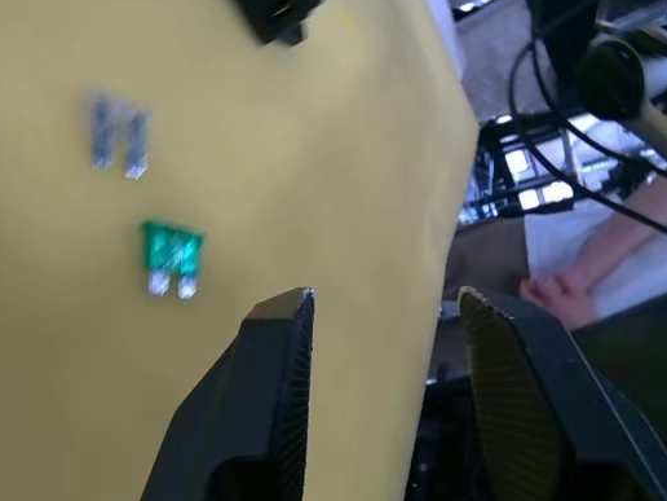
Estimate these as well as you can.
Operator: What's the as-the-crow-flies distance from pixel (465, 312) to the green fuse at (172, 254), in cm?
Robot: 8.4
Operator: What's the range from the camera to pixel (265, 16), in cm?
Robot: 21.1
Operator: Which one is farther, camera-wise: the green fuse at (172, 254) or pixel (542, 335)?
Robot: green fuse at (172, 254)
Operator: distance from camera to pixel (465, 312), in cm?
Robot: 10.0
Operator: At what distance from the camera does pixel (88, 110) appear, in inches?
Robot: 5.5
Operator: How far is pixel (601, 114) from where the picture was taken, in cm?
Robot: 42.1
